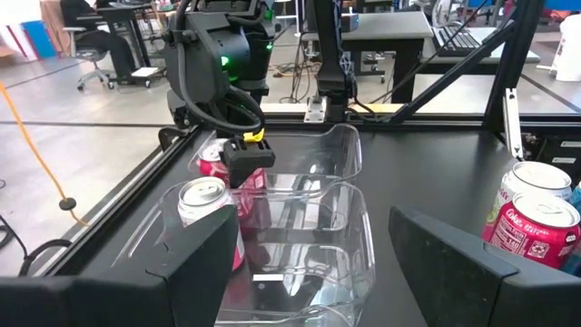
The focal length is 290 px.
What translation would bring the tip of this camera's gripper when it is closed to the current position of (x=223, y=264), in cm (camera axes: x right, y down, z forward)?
(-3.1, 1.0, -2.2)

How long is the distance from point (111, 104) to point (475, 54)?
142.91 inches

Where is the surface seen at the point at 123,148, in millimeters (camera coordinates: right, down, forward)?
(-1404, -147, 2424)

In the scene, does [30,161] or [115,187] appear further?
[30,161]

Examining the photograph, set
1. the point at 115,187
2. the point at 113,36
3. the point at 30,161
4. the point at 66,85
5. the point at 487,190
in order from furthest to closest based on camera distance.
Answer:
1. the point at 66,85
2. the point at 113,36
3. the point at 30,161
4. the point at 115,187
5. the point at 487,190

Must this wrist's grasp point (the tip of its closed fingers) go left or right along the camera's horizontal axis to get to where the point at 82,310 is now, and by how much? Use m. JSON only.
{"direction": "left", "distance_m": 0.036}

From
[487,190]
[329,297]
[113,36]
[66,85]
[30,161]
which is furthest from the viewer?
[66,85]

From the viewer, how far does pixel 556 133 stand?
67.3 cm

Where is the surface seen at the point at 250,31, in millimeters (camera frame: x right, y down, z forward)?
(-46, -143, 311)

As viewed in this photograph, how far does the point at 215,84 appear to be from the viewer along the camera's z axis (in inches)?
10.60

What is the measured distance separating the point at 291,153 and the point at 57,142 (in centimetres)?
288.1

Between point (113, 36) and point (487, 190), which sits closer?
point (487, 190)

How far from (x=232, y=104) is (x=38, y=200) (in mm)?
2272

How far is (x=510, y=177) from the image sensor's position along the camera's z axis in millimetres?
347

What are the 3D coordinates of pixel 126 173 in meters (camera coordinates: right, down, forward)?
(-1.197, 0.055, 2.101)

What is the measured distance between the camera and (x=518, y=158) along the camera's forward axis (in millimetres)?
604

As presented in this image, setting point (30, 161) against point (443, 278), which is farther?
point (30, 161)

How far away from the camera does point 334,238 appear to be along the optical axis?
17.40 inches

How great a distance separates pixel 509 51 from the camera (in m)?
0.616

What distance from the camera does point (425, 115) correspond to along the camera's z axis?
733 millimetres

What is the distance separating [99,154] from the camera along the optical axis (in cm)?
235.9

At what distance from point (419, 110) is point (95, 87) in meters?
4.393

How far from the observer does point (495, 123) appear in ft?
2.214

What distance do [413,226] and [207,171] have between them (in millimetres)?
366

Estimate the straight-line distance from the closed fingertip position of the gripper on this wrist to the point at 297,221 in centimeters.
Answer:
37.7

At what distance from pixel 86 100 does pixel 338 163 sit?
3.925 meters

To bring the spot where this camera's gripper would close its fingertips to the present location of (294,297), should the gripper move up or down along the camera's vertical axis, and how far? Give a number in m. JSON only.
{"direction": "down", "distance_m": 0.144}
